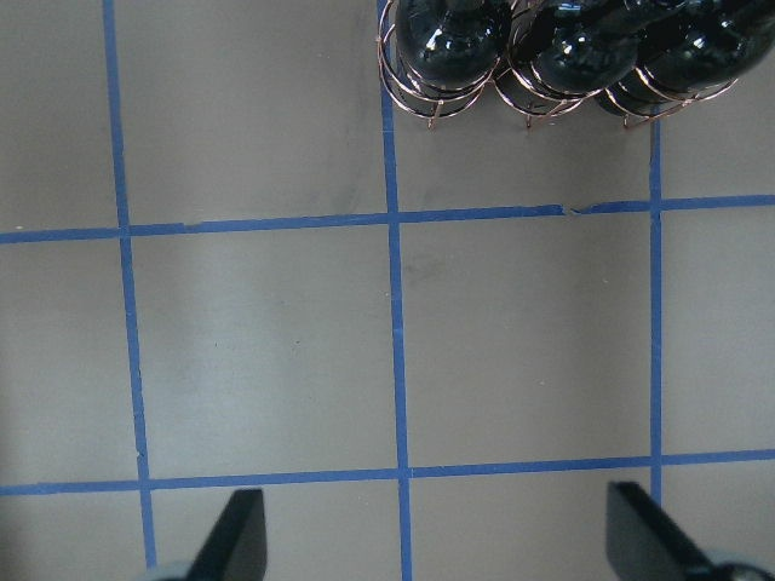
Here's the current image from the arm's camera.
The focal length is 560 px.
Input: How far off is the bottle at (453, 41) from the fingertips in each gripper direction? I need it in cm. Roughly is fine.
Output: Right: 2 cm, up: 19 cm, forward: 18 cm.
